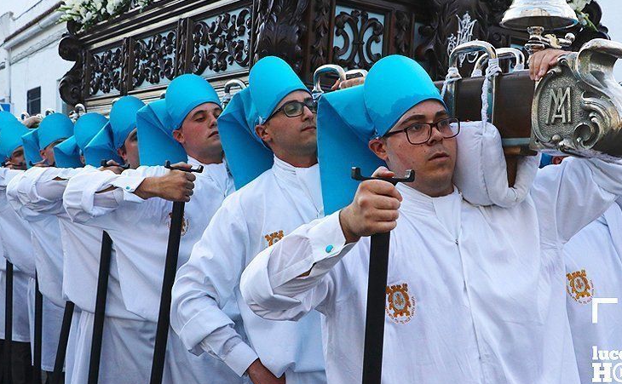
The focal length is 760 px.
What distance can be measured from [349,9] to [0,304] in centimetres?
407

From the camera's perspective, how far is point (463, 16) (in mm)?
4067

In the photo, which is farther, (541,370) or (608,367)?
(608,367)

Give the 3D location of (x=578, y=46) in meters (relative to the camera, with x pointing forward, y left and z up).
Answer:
(5.02, -1.78, 0.97)

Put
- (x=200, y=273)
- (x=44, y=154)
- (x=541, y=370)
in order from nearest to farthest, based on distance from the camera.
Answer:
(x=541, y=370)
(x=200, y=273)
(x=44, y=154)

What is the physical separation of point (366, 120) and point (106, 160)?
2.72 m

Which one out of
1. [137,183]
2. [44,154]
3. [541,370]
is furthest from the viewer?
[44,154]

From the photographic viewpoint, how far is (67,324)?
15.8ft

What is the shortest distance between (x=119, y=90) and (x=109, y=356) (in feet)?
7.59

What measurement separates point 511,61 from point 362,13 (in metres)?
0.99

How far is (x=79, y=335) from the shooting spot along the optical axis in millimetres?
4414

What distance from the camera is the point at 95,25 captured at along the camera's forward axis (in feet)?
19.4

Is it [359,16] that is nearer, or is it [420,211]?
[420,211]

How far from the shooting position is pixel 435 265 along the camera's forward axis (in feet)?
7.58

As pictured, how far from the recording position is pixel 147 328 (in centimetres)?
410

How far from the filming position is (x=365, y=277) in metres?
2.31

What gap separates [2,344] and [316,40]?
163 inches

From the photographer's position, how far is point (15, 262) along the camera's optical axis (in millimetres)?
5974

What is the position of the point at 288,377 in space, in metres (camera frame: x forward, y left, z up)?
(3.03, 0.09, -0.74)

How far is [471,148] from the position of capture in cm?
223

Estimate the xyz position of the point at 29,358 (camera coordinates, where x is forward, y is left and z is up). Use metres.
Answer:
(6.10, 2.26, -1.33)

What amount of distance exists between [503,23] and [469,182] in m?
1.31

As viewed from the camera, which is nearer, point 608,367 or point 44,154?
point 608,367
